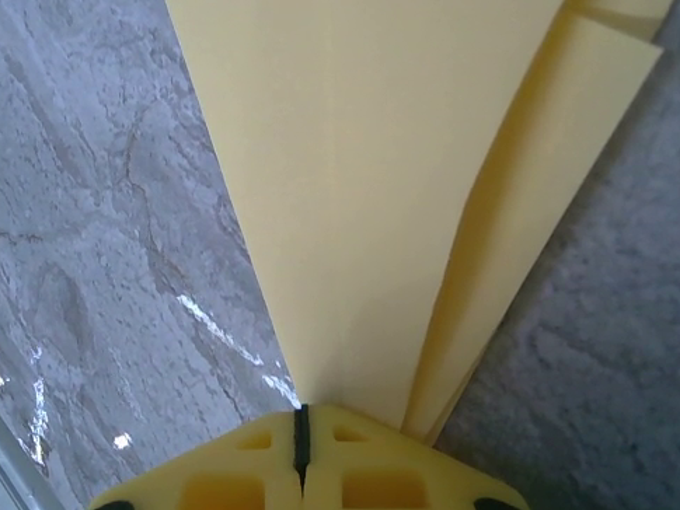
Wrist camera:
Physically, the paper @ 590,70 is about 5.3 cm in length.
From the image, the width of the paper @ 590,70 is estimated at 1.0 cm.
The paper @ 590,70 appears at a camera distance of 5.8 cm.
